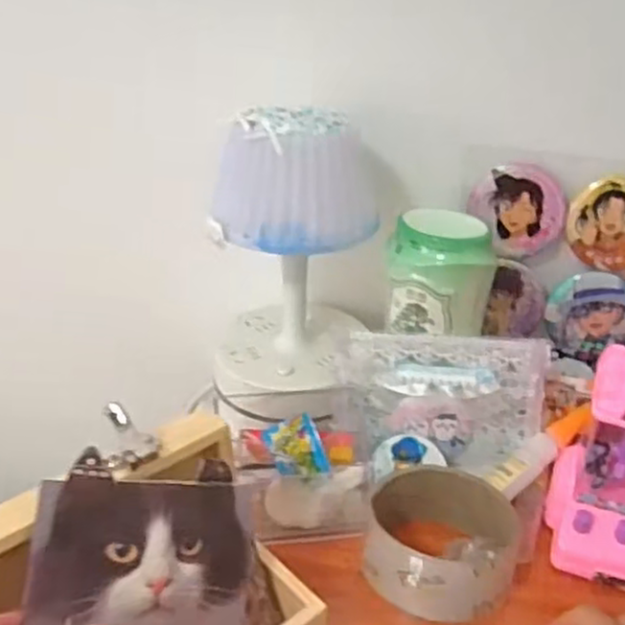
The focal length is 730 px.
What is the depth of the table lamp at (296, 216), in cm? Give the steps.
Opposite edges: (279, 106), (279, 421)
True span ≈ 23.0 cm
Span in the image = 421 − 106 = 315 px
Depth = focal length × true span / span in the image = 730 × 23.0 / 315 = 53.3 cm
